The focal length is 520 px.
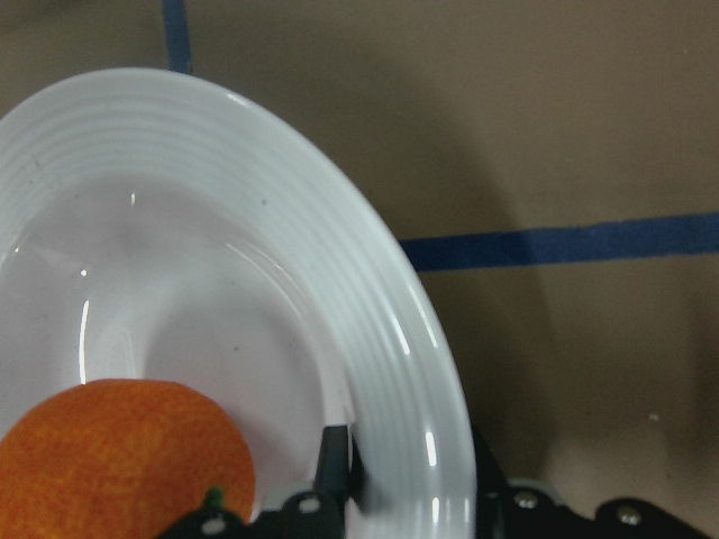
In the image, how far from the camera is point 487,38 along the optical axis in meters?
0.140

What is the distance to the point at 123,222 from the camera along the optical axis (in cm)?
17.2

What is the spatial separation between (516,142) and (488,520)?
9.4 cm

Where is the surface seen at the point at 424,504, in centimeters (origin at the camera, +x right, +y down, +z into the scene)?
(1.5, 5.5, 12.3)

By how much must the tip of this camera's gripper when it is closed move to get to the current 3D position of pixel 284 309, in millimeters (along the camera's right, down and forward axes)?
(-35, -45, 1)

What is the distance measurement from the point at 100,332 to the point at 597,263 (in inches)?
6.70

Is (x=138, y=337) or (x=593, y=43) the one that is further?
(x=138, y=337)

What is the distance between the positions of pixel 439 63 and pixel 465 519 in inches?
4.63

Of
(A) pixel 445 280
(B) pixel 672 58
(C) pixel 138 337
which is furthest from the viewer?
(C) pixel 138 337

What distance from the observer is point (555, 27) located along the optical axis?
5.25 inches

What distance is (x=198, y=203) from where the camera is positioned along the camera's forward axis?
152 millimetres

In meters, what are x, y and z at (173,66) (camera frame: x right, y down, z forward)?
(-0.066, -0.071, 0.182)

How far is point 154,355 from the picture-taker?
0.618ft

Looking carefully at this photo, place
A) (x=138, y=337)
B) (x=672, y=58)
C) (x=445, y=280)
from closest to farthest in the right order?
(x=672, y=58), (x=445, y=280), (x=138, y=337)

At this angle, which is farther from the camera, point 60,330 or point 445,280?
point 60,330

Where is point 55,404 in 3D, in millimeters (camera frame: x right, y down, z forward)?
(-86, 38, 146)

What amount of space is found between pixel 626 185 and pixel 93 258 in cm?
17.0

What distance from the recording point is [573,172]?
0.135 meters

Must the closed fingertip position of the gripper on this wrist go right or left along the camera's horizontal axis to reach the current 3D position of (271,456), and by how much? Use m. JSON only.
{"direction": "left", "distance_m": 0.041}

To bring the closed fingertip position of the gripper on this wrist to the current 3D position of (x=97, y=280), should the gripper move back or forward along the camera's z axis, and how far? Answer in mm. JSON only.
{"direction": "forward", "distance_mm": 28}

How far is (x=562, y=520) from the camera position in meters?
0.105

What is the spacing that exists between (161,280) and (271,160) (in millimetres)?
72

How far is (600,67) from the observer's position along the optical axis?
13.0 centimetres

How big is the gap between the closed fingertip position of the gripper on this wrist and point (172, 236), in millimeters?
101

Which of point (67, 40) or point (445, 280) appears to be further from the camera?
point (67, 40)

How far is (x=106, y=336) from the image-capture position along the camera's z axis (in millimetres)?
193

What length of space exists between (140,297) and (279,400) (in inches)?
2.48
